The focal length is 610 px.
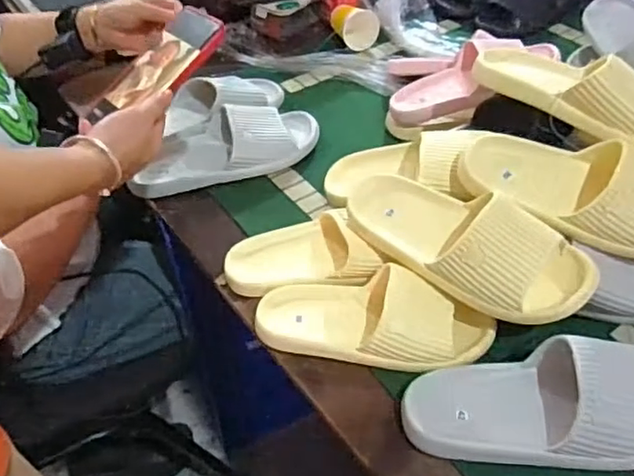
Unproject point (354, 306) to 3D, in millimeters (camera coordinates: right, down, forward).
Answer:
(40, 74, 654)

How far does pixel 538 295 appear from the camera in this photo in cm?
60.2

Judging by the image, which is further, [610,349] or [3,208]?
[610,349]

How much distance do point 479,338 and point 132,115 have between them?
40.5 cm

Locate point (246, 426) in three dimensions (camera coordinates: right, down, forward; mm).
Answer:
(-139, 372, 1200)

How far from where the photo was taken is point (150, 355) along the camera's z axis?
901mm

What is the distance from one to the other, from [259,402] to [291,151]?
578 mm

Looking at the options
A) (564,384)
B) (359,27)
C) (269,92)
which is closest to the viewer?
(564,384)

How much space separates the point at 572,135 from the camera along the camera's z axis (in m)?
0.703

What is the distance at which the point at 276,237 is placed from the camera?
728mm

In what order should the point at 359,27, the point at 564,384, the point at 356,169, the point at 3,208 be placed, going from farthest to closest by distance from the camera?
the point at 359,27, the point at 356,169, the point at 564,384, the point at 3,208

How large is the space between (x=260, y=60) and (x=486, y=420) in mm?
741

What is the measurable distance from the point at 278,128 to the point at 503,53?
0.314 meters

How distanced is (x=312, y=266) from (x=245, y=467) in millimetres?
637

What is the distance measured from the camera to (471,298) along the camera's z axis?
0.602 meters

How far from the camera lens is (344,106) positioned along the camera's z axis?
0.958m

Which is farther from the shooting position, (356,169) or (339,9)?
(339,9)

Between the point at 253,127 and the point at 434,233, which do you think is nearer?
the point at 434,233

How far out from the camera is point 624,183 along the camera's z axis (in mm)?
594

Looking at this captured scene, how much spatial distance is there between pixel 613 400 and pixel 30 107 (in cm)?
77.0

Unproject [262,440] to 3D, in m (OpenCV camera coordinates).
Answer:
(-0.107, 0.396, 1.188)

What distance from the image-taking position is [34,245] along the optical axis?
0.652 metres

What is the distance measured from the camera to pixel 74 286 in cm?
82.2
